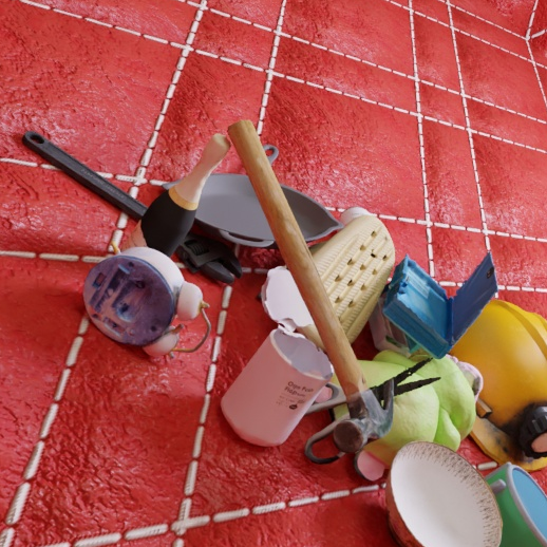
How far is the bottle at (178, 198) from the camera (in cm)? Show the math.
Edges: (222, 134), (150, 248)
Real size across the line of sight ≈ 13.5 cm
Size in the image = √((222 - 150)² + (248 - 134)²) = 135 px
Focal length ≈ 970 px
Depth = focal length × real size / size in the image = 970 × 13.5 / 135 = 97.0 cm
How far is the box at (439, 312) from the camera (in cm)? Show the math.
Edges: (382, 294), (495, 294)
Real size across the line of sight ≈ 13.6 cm
Size in the image = 495 - 382 = 113 px
Depth = focal length × real size / size in the image = 970 × 13.6 / 113 = 116.7 cm
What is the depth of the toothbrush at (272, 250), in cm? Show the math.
Edges: (308, 245), (257, 299)
Real size across the line of sight ≈ 9.1 cm
Size in the image = √((308 - 257)² + (299 - 245)²) = 74 px
Depth = focal length × real size / size in the image = 970 × 9.1 / 74 = 119.3 cm
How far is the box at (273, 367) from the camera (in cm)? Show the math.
Edges: (293, 278), (236, 434)
Real size across the line of sight ≈ 16.6 cm
Size in the image = √((293 - 236)² + (434 - 278)²) = 166 px
Depth = focal length × real size / size in the image = 970 × 16.6 / 166 = 97.0 cm
